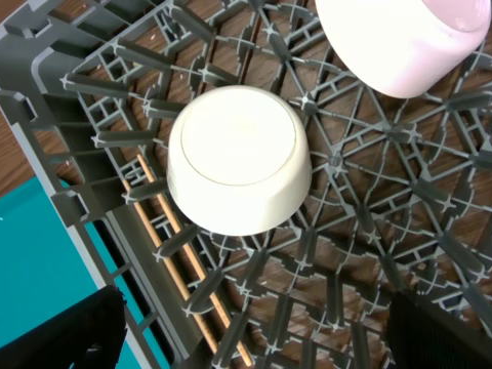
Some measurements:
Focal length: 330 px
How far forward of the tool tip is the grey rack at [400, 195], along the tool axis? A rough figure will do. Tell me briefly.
Approximately 19 centimeters.
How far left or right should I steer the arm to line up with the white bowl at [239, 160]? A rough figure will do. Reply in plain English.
Roughly 1 centimeter to the left for the white bowl at [239, 160].
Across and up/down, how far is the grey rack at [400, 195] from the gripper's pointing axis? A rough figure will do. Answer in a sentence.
Aligning the claw with the grey rack at [400, 195] in the end effector's frame takes 13 centimeters to the right and 6 centimeters down.
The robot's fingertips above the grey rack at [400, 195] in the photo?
No.
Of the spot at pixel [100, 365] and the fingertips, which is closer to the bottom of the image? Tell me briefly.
The spot at pixel [100, 365] is nearer the bottom of the image than the fingertips.
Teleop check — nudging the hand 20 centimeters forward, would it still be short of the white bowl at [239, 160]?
no
